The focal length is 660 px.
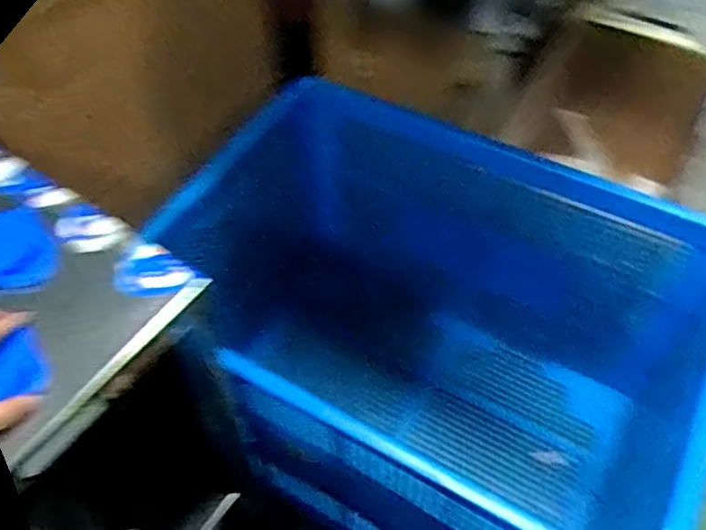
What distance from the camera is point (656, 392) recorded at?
48.33 inches

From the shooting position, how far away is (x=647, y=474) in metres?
1.177

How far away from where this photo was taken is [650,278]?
1.120 meters

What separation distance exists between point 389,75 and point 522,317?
545 millimetres

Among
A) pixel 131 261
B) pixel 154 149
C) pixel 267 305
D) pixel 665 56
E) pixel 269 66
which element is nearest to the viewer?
pixel 131 261

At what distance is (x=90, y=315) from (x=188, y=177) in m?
0.477

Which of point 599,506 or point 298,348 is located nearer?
point 599,506

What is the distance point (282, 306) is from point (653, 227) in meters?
0.690

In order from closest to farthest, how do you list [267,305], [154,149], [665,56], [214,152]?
[154,149], [214,152], [267,305], [665,56]

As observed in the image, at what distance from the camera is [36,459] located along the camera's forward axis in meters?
0.524

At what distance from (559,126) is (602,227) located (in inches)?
24.59

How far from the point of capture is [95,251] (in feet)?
2.063

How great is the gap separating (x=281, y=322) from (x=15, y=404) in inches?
32.83

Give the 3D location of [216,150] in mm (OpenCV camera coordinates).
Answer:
(-219, -183, 1056)

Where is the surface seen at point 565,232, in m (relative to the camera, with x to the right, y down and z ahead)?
(0.366, -0.057, 1.144)

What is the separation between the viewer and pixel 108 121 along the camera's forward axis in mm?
840

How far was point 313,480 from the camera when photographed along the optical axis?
104.0cm

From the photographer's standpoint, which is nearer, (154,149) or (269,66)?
(154,149)

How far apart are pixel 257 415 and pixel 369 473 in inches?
6.91

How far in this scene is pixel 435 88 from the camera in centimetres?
115.9

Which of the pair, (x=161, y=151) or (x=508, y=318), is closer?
(x=161, y=151)

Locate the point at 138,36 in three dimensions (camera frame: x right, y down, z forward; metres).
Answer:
(-0.331, -0.352, 1.011)

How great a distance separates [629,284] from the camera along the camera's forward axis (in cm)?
115.7
